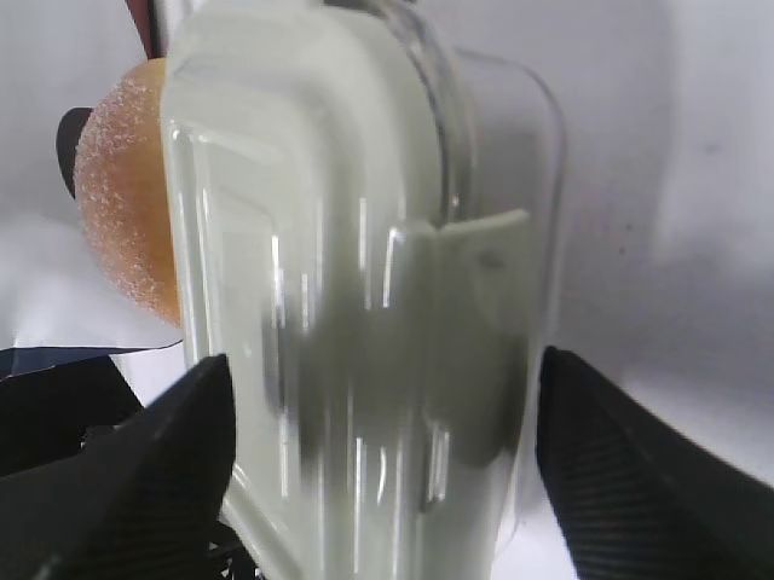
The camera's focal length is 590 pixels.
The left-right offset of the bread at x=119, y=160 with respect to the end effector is 99 mm to the left.
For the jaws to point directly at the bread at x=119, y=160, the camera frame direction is up.
